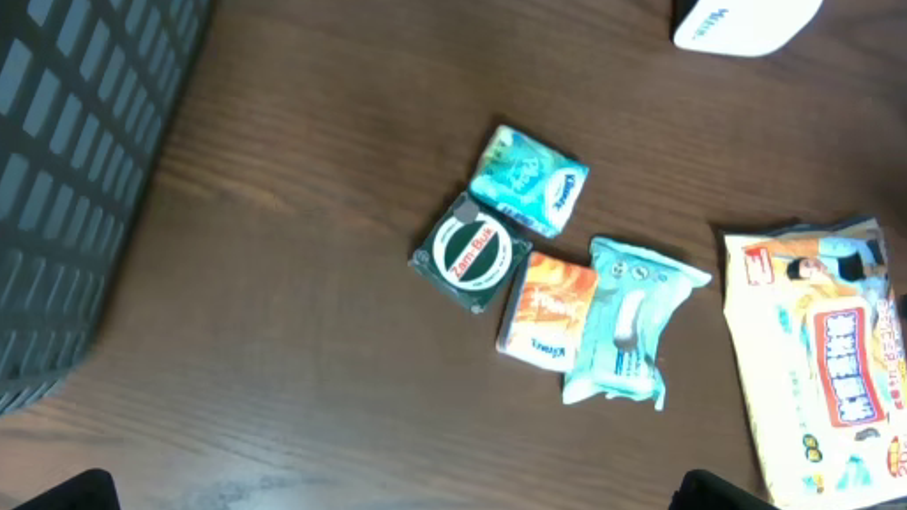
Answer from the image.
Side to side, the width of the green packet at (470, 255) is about 0.06 metres.
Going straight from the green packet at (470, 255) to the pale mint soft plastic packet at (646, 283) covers 0.13 metres.
